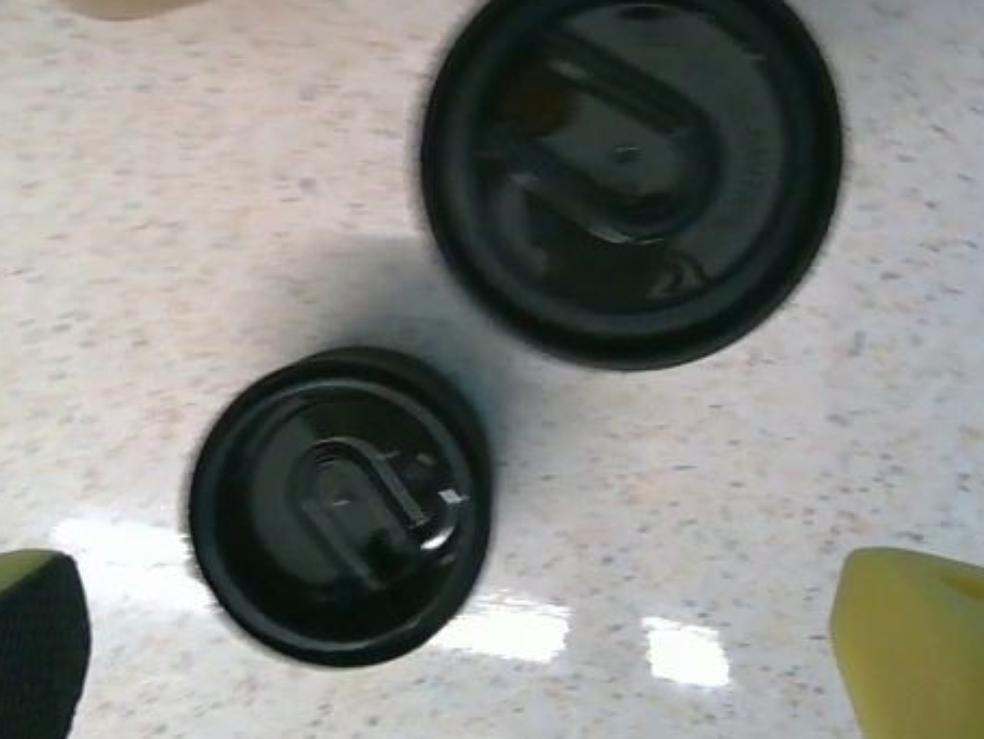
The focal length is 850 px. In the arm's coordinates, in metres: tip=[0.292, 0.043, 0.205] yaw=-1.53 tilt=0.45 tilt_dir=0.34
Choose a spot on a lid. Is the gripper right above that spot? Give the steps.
Lid: at (633, 152)
Spot straight below the gripper: (533, 358)
Offset right in the picture ~ 0.025 m
Offset up in the picture ~ 0.056 m
Picture right, in the arm's axes = (cos(yaw), sin(yaw)) = (cos(-1.53), sin(-1.53)) = (0.041, -0.999)
Picture up, in the arm's axes = (-sin(yaw), cos(yaw)) = (0.999, 0.041)
Move = offset right * picture right + offset up * picture up = 0.025 * (0.041, -0.999) + 0.056 * (0.999, 0.041) = (0.057, -0.023) m
Target = tip + move = (0.292, 0.043) + (0.057, -0.023) = (0.349, 0.020) m
Length of the move = sqrt(0.057**2 + (-0.023)**2) = 0.061 m
Lined up (within 0.02 m)? 0.061 >= 0.02, so no
